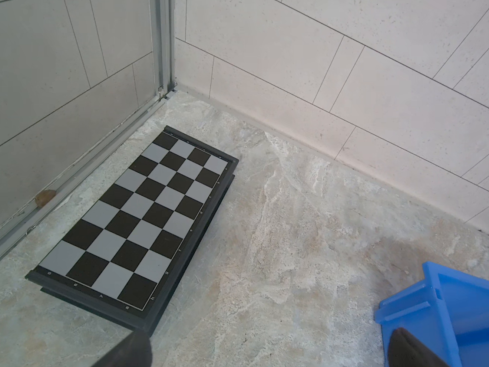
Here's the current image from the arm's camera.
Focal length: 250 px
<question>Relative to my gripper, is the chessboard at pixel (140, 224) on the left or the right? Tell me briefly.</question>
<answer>It's left for the chessboard at pixel (140, 224).</answer>
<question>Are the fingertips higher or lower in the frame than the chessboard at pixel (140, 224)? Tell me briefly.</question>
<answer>The fingertips are lower in the frame.</answer>
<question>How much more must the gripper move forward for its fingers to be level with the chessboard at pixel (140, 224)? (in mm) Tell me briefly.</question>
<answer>About 175mm, forward only.</answer>
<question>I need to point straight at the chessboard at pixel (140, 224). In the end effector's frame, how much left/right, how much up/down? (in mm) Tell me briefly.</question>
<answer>Go 151mm to the left and 72mm down.</answer>
